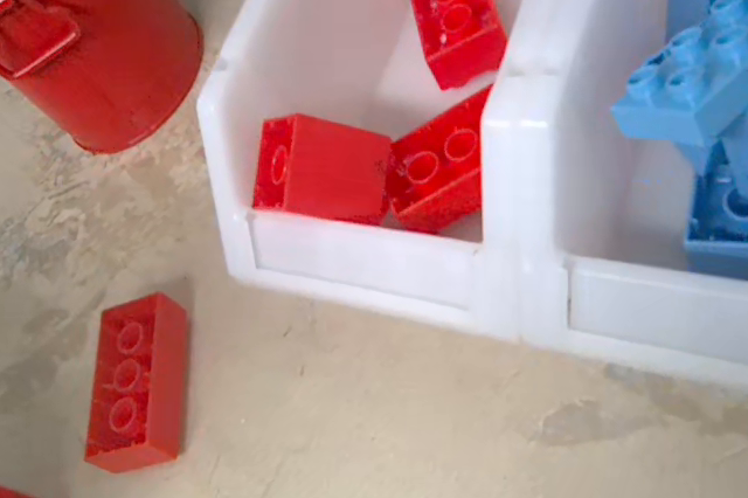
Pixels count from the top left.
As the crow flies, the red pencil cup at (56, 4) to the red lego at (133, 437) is 184 millimeters.
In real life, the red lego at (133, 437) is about 69 millimeters long.
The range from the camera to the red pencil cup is 351 millimeters.
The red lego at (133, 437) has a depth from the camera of 313 millimeters.
